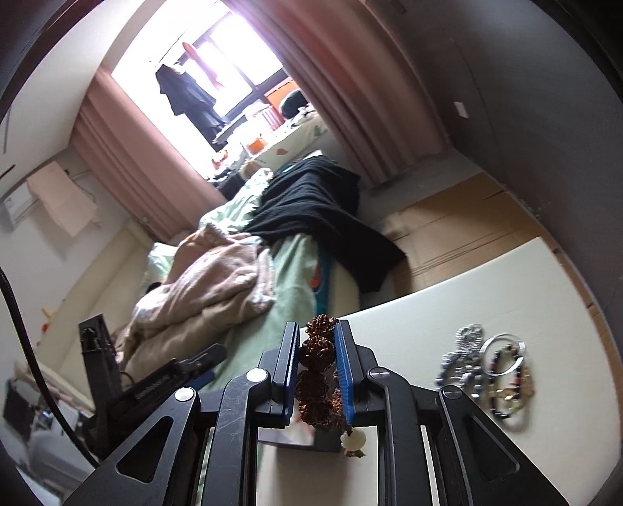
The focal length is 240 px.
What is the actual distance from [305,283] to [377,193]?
3.793 ft

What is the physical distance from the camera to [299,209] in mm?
746

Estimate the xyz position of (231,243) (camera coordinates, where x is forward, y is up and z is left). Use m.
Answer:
(0.688, 0.074, 0.251)

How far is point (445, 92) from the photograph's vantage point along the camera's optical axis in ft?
2.796

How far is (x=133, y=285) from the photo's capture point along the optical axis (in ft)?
5.788

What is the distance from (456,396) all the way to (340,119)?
1487mm

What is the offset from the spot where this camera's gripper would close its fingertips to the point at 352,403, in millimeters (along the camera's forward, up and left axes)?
(-59, -8, -11)

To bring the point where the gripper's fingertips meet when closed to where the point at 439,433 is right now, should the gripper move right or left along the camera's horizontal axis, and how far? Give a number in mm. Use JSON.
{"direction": "right", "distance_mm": 39}

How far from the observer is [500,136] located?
0.623 meters

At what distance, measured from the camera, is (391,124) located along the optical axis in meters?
1.217

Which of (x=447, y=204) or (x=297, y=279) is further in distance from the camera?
(x=447, y=204)

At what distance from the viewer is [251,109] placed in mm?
1522

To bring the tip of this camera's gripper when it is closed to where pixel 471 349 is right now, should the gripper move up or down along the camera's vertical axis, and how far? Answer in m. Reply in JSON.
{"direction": "down", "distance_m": 0.051}

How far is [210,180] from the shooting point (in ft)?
6.916

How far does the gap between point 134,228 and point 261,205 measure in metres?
1.733

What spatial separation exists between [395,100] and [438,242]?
0.904 meters

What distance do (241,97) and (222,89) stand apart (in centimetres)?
55.9

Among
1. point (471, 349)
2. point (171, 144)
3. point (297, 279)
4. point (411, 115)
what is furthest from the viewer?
point (171, 144)

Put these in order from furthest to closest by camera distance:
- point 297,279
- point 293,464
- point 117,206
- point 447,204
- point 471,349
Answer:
point 117,206, point 447,204, point 297,279, point 293,464, point 471,349

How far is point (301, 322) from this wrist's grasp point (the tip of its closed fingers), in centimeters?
37.1

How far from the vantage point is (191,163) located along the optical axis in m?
1.603

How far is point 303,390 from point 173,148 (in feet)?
6.589

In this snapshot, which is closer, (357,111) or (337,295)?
(337,295)

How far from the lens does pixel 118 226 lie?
5.877ft

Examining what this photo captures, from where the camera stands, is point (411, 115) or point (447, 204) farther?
point (411, 115)

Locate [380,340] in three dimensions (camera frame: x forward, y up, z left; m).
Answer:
(0.299, -0.096, -0.086)

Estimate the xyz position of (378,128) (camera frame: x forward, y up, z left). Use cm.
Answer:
(125.1, 85.3, -38.6)
